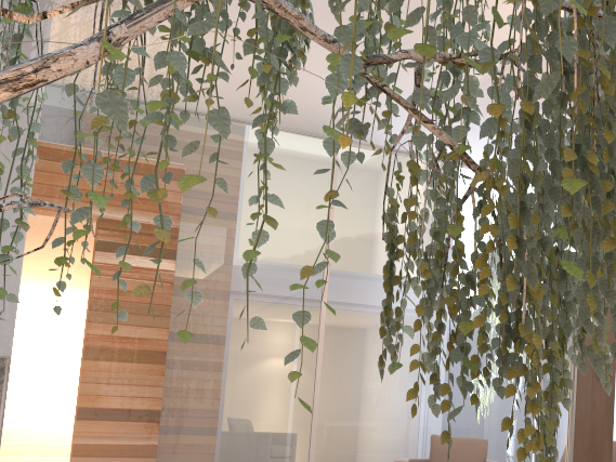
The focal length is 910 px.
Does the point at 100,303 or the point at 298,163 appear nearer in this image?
the point at 100,303

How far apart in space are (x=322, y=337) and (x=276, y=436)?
394 mm

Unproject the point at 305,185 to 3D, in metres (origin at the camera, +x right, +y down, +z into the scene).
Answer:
(-0.01, -0.17, 3.55)

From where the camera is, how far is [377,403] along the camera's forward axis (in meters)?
3.47

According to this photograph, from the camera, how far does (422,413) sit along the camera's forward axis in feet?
11.5

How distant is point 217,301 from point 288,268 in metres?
0.28

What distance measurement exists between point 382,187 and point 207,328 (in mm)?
847

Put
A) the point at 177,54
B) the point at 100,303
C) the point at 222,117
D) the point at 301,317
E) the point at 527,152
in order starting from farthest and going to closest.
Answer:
the point at 100,303 > the point at 301,317 > the point at 527,152 > the point at 177,54 > the point at 222,117

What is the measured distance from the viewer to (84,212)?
1.43 m

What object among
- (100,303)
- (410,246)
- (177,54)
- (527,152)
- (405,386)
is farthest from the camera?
(405,386)

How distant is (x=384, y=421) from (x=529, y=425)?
7.21 ft

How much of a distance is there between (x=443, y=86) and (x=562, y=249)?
430 millimetres

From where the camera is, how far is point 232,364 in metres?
3.36

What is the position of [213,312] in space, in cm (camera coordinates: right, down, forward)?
(-32, 29, 338)

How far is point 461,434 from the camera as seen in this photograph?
3.54 m

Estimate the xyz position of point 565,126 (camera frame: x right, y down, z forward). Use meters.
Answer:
(0.35, -0.15, 1.27)

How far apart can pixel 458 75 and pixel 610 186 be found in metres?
0.64

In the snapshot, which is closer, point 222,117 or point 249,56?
point 222,117

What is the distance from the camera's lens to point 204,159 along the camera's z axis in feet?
11.4

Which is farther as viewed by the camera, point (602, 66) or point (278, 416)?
point (278, 416)

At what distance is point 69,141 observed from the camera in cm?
336

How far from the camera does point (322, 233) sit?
5.08 feet

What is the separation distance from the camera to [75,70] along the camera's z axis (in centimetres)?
109
